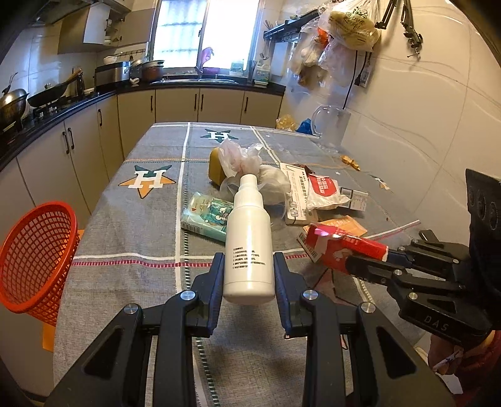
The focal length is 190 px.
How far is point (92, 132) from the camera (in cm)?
87.1
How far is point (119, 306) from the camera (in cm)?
13.6
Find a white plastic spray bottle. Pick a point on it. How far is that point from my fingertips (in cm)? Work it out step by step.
Where the fingertips would meet: at (248, 258), depth ≈ 13.1 cm
White plastic spray bottle: at (249, 238), depth ≈ 10.9 cm
Ahead = object depth − fingertip depth = 10.9 − 13.1 = -2.2 cm
Right of the fingertips ≈ 0.0 cm
Down from the fingertips ≈ -1.7 cm
Straight-line distance = √(ahead² + right² + down²) = √((-2.2)² + 0.0² + (-1.7)²) = 2.8 cm
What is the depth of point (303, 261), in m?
0.226
